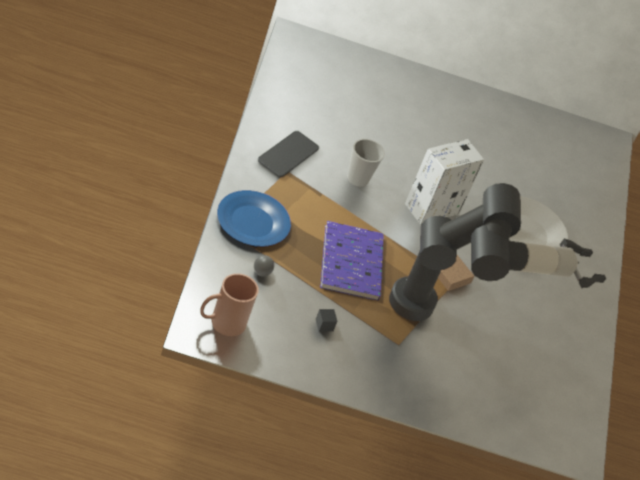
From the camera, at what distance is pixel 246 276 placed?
3296mm

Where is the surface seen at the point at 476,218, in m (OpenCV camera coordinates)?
(0.302, -0.041, 3.292)

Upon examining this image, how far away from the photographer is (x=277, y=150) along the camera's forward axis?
3697 millimetres

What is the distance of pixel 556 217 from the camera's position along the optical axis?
12.365 ft

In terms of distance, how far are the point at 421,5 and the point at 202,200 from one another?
1.08m

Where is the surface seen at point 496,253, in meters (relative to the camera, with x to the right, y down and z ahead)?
(0.332, 0.025, 3.208)

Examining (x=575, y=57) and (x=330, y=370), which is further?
(x=575, y=57)

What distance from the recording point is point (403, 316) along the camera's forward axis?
346.2 centimetres

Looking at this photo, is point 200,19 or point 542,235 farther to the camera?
point 200,19

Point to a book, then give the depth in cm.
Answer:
[352,261], 351.9 cm

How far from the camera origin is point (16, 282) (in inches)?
172.36

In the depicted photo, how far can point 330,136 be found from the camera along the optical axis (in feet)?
12.43

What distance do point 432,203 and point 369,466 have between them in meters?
0.91

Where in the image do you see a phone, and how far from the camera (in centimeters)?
(288, 153), 370.0 centimeters

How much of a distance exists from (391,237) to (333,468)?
0.85 meters

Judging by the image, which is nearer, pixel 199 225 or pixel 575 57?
pixel 575 57

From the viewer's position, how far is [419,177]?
11.915ft

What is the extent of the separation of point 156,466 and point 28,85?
1.33m

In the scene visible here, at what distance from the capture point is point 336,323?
11.094 ft
